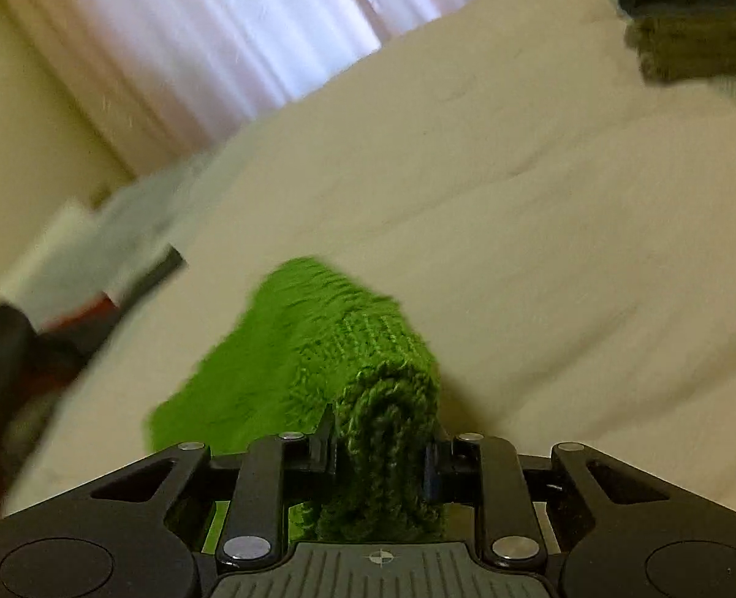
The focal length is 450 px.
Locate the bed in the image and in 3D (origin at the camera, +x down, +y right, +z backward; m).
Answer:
[566,189], at (-0.095, 0.170, -0.356)

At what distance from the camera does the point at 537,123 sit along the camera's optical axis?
17.79 inches

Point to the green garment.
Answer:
(333, 348)

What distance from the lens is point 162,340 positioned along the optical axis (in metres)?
0.602

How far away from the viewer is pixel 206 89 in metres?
1.825

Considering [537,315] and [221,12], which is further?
[221,12]

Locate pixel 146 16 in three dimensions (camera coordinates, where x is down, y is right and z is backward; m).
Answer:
(-1.269, -0.994, -1.570)

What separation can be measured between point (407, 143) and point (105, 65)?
194.1 cm

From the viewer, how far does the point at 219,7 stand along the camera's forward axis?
157.3cm

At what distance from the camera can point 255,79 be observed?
1.799 metres

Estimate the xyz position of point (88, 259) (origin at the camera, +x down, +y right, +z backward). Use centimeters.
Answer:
(-10.5, -73.0, -102.5)

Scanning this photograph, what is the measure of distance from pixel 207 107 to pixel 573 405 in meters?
2.089

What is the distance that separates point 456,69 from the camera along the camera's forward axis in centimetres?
68.8

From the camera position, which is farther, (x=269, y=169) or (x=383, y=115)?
(x=269, y=169)

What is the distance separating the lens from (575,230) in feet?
1.034

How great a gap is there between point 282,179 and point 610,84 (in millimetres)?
564

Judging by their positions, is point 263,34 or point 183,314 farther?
point 263,34

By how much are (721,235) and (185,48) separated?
6.890 ft

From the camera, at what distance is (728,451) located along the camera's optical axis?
0.153 meters
